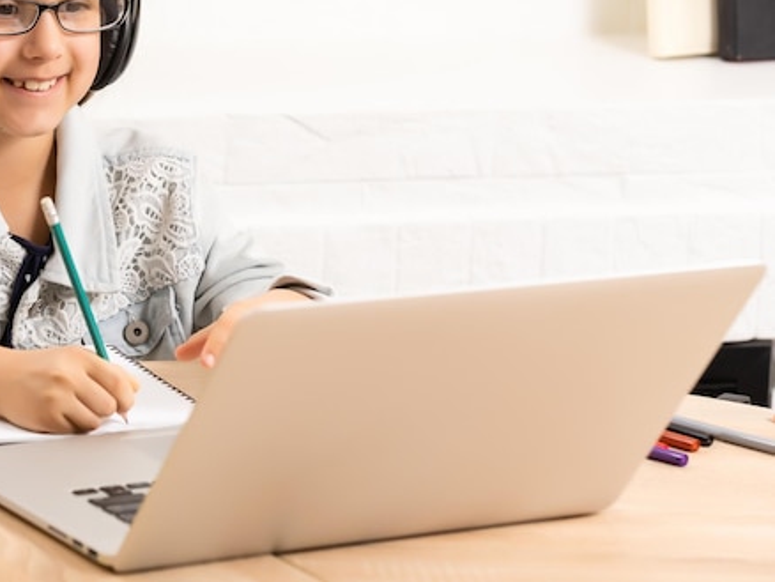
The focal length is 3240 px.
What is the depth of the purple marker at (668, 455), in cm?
196.3
